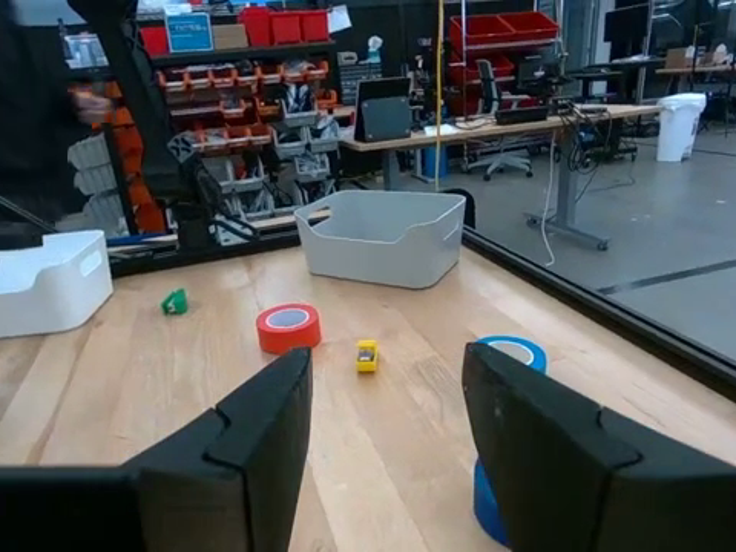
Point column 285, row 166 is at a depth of 2.4 metres.
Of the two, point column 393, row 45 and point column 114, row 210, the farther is point column 393, row 45.
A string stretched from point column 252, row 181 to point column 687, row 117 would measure 4.3 metres.
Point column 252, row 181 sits 2.3 metres from the camera.
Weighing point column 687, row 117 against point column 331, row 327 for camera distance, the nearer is point column 331, row 327.
